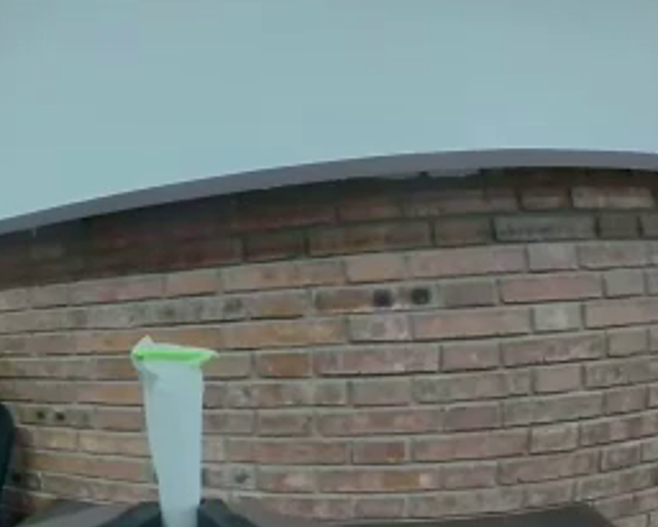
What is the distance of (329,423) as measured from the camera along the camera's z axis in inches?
27.03

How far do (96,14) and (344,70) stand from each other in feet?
1.71

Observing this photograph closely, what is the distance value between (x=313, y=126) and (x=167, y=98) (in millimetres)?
259

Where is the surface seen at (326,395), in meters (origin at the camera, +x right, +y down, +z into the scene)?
(0.003, 0.236, 0.692)

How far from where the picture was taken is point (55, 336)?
67.6 cm

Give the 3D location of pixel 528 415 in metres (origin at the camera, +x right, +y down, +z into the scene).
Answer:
(0.385, 0.265, 0.707)

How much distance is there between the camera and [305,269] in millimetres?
720

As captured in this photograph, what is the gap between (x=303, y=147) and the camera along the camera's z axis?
2.019 feet

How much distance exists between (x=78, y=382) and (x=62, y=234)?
1.104 feet

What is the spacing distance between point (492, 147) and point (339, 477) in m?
0.61

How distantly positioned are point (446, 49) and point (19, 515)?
4.406 feet

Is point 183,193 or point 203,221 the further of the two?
point 203,221

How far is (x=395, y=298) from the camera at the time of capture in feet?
2.37

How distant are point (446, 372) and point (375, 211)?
31.4cm

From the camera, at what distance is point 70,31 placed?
0.63 metres

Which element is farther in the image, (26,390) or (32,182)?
(26,390)

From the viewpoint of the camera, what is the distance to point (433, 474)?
684mm

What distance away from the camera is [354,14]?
0.65m

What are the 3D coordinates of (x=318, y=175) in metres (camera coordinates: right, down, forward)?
(-0.014, -0.147, 0.663)

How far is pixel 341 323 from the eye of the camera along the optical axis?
2.333ft
